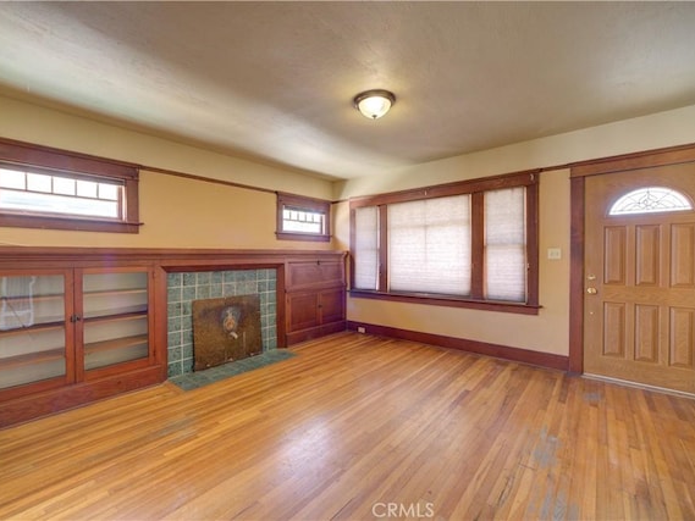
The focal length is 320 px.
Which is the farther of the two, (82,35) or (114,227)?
(114,227)

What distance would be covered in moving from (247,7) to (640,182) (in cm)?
388

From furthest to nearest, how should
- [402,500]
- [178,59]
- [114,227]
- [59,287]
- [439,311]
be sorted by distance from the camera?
[439,311], [114,227], [59,287], [178,59], [402,500]

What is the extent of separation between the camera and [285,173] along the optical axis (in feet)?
16.6

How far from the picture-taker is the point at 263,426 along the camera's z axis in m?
2.52

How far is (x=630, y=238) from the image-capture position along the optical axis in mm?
3424

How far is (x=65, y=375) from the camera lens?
2713 millimetres

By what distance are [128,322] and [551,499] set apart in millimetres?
3730

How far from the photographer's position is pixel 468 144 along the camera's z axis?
13.3 feet

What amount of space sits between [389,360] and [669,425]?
2472 millimetres

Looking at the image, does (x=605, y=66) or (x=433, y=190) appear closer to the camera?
(x=605, y=66)

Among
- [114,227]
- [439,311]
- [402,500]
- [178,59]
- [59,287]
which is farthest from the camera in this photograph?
[439,311]

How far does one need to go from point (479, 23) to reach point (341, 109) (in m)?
1.35

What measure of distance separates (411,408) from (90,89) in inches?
150

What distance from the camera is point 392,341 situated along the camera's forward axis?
500cm

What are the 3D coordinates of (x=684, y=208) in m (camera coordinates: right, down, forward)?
(3.15, -0.49, 3.18)

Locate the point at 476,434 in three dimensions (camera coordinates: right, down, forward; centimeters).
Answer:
(96, 131, 246)

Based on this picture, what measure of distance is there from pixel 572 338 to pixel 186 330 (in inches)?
173

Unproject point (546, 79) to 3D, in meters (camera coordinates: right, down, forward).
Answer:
(1.55, -1.42, 2.61)

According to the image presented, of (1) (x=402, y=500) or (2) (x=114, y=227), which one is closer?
(1) (x=402, y=500)

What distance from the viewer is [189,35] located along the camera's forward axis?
1967 mm

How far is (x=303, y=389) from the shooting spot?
3.21m

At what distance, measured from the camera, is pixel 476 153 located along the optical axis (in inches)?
171
